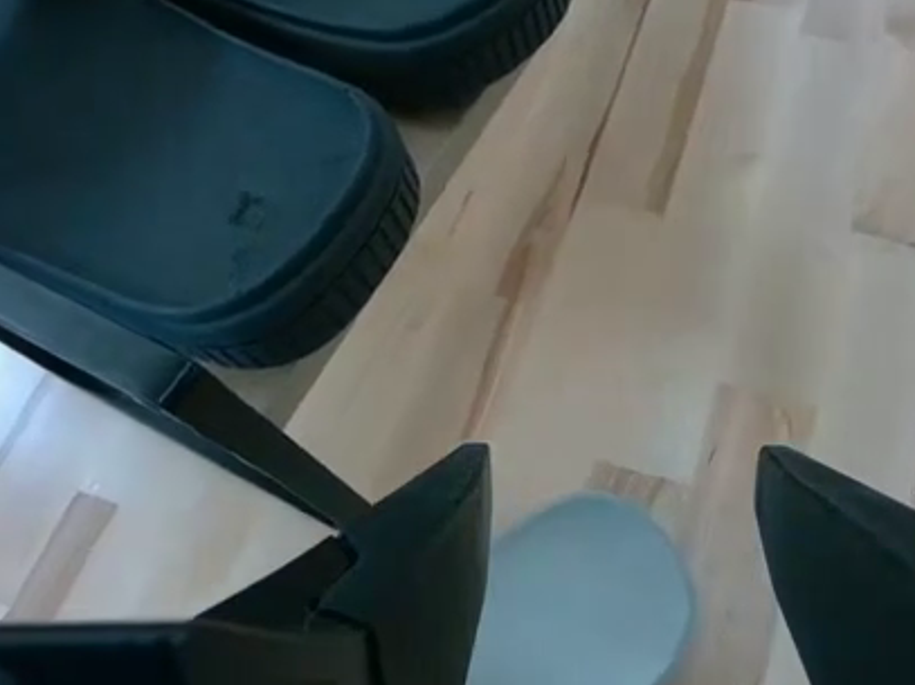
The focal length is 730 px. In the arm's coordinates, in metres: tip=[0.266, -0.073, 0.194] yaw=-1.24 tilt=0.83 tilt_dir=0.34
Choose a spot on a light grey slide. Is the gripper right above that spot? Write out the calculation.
Light grey slide: at (565, 645)
Spot straight below the gripper: (598, 621)
Gap right in the picture: about -0.011 m
Gap up in the picture: about -0.008 m
Picture right, in the arm's axes = (cos(yaw), sin(yaw)) = (cos(-1.24), sin(-1.24)) = (0.325, -0.946)
Picture up, in the arm's axes = (-sin(yaw), cos(yaw)) = (0.946, 0.325)
Move = gap right * picture right + gap up * picture up = -0.011 * (0.325, -0.946) + (-0.008) * (0.946, 0.325) = (-0.011, 0.008) m
New position = tip + move = (0.266, -0.073) + (-0.011, 0.008) = (0.255, -0.065) m
Distance to move = sqrt((-0.011)^2 + 0.008^2) = 0.014 m
Lined up (within 0.02 m)? 0.014 < 0.02, so yes
